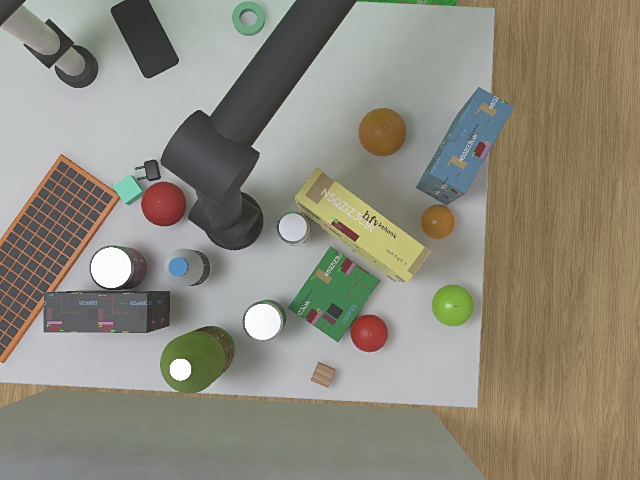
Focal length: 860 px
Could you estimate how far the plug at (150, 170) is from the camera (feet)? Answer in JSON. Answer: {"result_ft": 5.0}
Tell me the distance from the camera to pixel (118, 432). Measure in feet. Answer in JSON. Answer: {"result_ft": 5.6}
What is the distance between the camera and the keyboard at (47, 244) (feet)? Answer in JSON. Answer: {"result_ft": 5.0}
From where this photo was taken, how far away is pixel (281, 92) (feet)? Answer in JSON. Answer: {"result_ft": 3.3}
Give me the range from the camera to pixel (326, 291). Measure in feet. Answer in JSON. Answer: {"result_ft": 4.9}
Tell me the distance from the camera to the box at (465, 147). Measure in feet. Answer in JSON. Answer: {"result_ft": 4.3}
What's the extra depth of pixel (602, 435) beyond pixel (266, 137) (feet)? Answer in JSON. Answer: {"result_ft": 2.2}
